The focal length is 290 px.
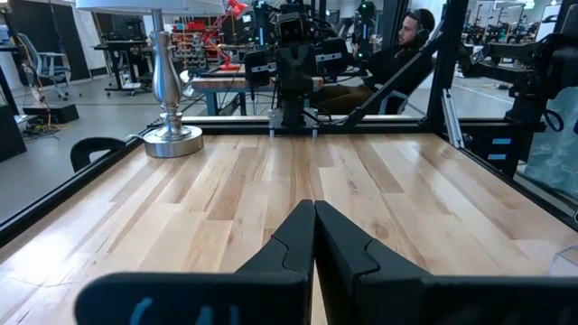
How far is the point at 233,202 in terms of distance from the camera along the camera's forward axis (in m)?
0.419

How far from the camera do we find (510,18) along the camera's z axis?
11.212 ft

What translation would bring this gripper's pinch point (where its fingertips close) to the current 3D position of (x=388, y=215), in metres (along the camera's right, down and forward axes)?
(0.120, 0.048, 0.279)

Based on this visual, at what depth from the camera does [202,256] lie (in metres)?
0.320

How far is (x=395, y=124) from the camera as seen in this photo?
71.7cm

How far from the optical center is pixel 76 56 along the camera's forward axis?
4.184 meters

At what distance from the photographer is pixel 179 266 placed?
0.308 m

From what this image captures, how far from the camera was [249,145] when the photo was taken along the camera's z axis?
2.038ft

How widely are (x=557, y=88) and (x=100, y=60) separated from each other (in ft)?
17.761

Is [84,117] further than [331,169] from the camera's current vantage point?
Yes

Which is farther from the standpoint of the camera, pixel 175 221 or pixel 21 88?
pixel 21 88

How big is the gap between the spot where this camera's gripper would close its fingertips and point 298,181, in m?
0.365

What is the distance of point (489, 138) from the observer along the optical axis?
744 millimetres

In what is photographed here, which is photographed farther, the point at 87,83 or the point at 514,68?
the point at 87,83

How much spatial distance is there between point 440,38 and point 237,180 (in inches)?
21.84

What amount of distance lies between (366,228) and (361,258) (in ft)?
1.031

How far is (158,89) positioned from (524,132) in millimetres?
878

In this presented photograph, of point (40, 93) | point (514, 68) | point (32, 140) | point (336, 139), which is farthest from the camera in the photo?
point (40, 93)

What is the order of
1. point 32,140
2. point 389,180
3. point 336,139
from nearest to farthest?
point 389,180 → point 336,139 → point 32,140

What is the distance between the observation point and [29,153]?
2759 millimetres

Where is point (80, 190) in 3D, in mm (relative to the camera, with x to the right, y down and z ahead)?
(-327, 41, 451)

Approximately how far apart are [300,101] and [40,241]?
528mm

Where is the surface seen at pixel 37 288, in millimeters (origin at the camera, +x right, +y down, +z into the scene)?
(-246, 120, 282)

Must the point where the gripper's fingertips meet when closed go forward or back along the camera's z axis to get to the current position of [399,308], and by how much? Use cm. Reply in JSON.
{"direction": "back", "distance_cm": 6.6}

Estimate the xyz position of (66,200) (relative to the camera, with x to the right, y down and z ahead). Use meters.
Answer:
(-0.332, 0.054, 0.428)

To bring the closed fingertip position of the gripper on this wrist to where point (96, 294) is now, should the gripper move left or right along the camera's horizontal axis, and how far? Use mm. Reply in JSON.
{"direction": "left", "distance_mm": 33}

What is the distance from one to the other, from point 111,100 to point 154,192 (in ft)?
15.748
